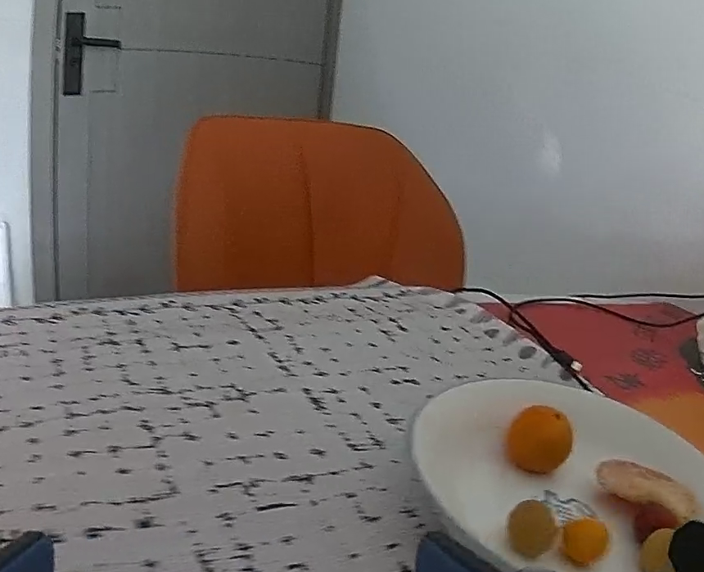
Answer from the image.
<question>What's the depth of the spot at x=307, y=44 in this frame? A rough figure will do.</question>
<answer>177 cm.</answer>
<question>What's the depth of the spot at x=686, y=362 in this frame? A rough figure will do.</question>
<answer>63 cm.</answer>
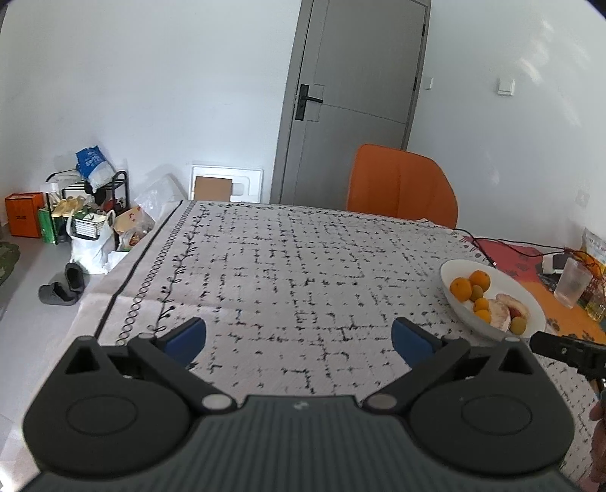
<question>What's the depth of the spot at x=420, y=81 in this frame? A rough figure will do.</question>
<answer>156 cm.</answer>
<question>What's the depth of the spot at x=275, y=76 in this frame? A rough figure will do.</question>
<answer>147 cm.</answer>
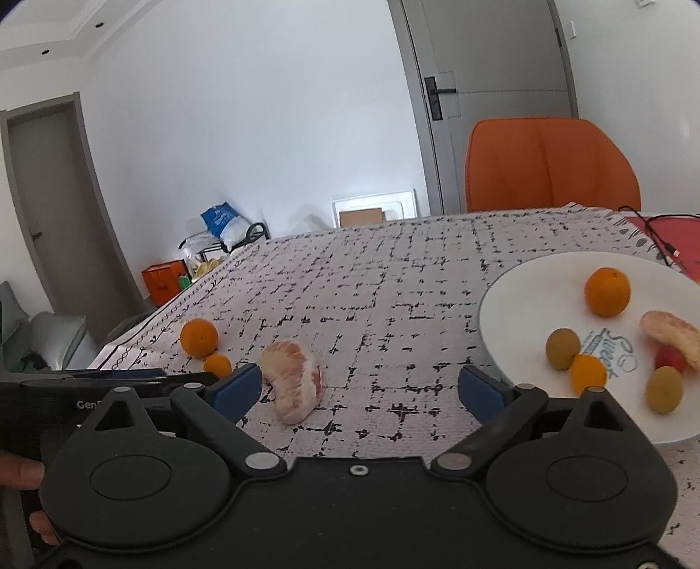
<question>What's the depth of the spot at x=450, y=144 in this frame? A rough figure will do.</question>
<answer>151 cm.</answer>
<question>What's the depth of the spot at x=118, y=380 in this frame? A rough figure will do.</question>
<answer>14 cm.</answer>
